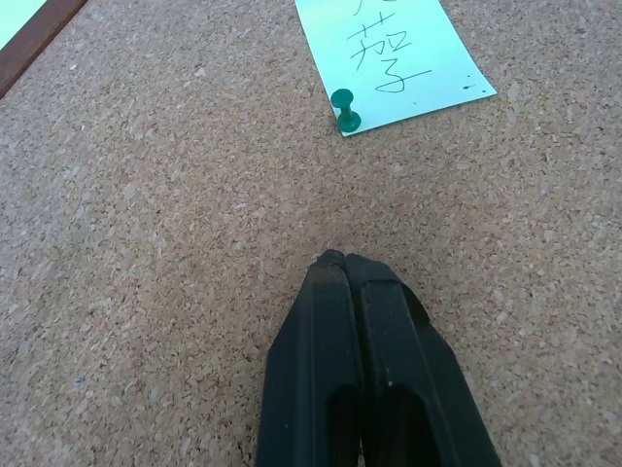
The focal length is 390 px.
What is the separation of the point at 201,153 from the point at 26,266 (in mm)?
66

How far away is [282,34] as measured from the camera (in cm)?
14.7

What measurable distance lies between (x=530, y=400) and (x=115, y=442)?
0.333ft

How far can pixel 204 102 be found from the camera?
139 mm

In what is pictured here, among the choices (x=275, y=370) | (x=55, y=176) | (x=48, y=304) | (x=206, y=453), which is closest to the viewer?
(x=275, y=370)

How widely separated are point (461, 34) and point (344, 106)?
58mm

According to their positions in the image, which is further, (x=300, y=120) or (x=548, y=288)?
(x=300, y=120)

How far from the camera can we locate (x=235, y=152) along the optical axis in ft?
0.418

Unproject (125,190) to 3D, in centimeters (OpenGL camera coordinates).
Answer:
(-6.2, 1.5, -12.7)

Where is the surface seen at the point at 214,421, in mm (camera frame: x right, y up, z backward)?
(-24, -46, -95)

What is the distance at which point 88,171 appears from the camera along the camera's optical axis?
133mm

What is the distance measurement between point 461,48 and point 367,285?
101mm

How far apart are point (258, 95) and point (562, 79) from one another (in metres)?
0.101

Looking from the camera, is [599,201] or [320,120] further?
[320,120]

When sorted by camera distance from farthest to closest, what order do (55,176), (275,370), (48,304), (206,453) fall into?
(55,176) > (48,304) > (206,453) > (275,370)

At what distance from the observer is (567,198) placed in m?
0.105

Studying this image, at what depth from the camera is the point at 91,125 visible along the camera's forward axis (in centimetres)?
14.2

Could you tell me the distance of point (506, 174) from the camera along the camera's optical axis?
11.0 cm

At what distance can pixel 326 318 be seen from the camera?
6.7 cm

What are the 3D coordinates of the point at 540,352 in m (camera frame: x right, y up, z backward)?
(0.055, -0.028, -0.090)

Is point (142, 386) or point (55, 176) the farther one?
point (55, 176)

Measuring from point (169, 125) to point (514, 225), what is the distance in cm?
11.7

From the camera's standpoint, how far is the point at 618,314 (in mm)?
91
